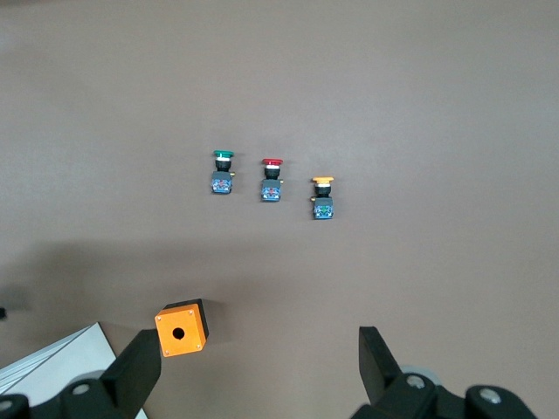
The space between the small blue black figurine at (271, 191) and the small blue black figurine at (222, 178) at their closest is 5.3 centimetres.
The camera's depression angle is 86 degrees.
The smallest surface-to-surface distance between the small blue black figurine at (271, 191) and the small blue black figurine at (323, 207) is 5.7 centimetres.
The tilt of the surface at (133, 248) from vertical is 90 degrees.
